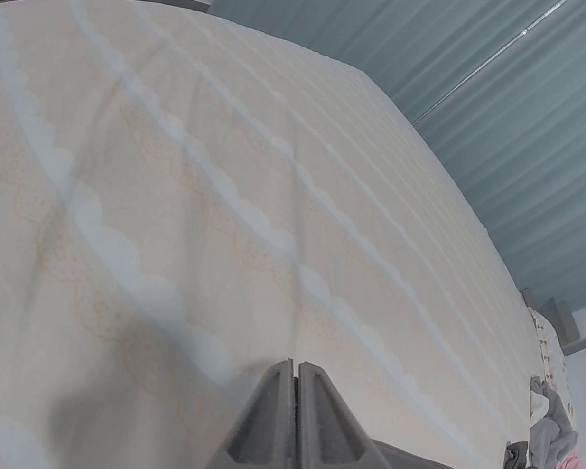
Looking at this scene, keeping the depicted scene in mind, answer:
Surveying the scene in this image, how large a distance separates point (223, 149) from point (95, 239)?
0.104 m

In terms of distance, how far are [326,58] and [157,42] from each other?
58.5 cm

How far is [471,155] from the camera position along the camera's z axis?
1120mm

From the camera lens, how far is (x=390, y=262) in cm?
22.5

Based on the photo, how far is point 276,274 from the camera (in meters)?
0.138

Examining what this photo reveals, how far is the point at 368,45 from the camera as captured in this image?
1.126m

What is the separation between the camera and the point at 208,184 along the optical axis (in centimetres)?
14.1

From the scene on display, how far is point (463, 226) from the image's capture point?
0.564 m

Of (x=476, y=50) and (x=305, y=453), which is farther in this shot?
(x=476, y=50)

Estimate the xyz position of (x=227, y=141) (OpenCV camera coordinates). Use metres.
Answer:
(-0.048, -0.068, 0.171)

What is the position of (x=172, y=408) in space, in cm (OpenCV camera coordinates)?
(-4.6, 6.5, 7.5)

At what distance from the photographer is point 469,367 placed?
0.234m

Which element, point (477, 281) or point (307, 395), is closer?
point (307, 395)

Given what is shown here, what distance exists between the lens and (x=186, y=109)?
16.2cm

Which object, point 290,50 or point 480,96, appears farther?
point 480,96

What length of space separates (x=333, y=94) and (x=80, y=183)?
1.445ft

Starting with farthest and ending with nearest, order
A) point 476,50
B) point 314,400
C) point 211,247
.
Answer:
point 476,50 → point 211,247 → point 314,400

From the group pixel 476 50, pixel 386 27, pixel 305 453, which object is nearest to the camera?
pixel 305 453

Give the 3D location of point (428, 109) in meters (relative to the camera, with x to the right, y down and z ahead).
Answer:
(0.719, -0.675, 1.136)

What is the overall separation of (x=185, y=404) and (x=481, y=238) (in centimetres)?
96.4

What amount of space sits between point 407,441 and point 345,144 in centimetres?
31.8

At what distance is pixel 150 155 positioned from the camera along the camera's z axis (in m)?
0.125

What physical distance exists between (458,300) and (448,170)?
3.959 feet
